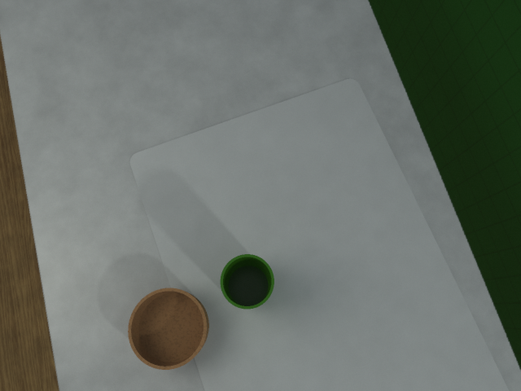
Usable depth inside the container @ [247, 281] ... 0.091 m
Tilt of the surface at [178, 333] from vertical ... 90°
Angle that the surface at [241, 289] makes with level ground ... 0°
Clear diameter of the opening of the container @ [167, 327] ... 0.084 m
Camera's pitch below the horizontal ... 75°
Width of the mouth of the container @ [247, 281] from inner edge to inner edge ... 0.052 m
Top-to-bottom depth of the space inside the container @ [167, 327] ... 0.032 m
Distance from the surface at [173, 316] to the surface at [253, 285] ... 0.106 m
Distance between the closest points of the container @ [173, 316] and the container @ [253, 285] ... 0.031 m
